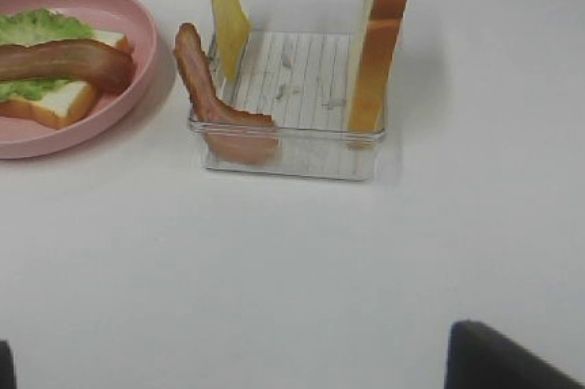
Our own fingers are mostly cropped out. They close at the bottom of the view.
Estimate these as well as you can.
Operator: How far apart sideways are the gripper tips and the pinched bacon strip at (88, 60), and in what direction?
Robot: 9.4 cm left
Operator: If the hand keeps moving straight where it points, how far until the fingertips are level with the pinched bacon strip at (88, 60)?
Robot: 44.0 cm
